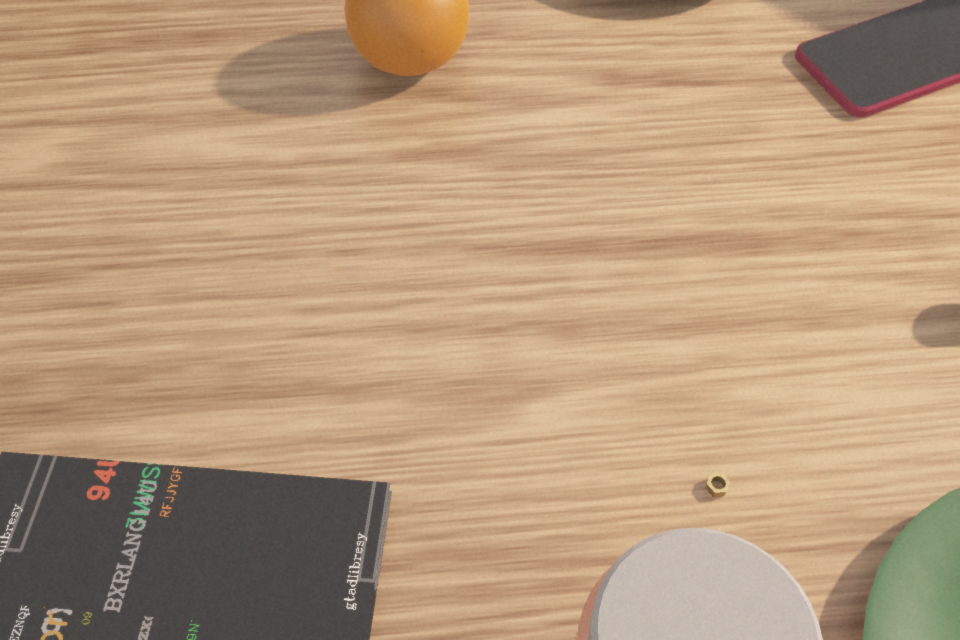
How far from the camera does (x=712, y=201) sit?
0.568m

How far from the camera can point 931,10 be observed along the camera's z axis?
651 mm

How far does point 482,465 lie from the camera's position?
0.474 meters

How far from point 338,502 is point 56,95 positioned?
34.5 centimetres

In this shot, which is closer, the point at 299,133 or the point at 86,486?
the point at 86,486

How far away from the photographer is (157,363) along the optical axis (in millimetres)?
507

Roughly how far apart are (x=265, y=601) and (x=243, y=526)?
0.037 metres

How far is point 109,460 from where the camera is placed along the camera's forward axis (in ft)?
1.524

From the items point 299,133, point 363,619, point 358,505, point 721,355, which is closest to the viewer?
point 363,619

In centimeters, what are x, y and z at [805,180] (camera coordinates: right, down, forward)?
(19.0, -8.2, 57.7)

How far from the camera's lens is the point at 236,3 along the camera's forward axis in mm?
671

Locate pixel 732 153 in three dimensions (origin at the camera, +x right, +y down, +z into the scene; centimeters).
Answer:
(15.1, -10.0, 59.0)

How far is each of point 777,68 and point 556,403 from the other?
28.9 centimetres

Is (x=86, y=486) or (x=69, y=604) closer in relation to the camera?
(x=69, y=604)

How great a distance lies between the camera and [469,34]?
652mm

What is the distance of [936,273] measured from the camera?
538 millimetres

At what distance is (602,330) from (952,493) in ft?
0.594
